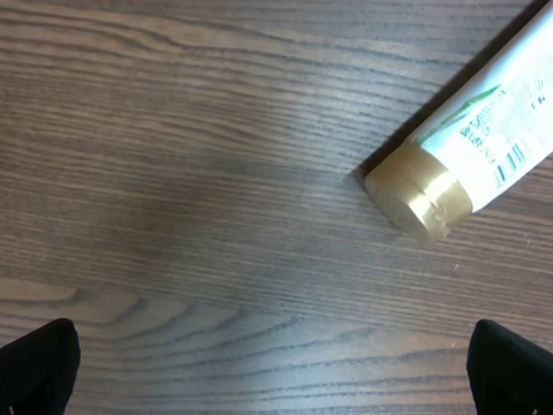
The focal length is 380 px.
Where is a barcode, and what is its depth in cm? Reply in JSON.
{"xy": [510, 163], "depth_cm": 17.2}
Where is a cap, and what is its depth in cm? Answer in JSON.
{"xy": [418, 194], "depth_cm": 17.0}
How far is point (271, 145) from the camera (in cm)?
21.5
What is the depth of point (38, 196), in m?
0.223
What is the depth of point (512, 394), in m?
0.072
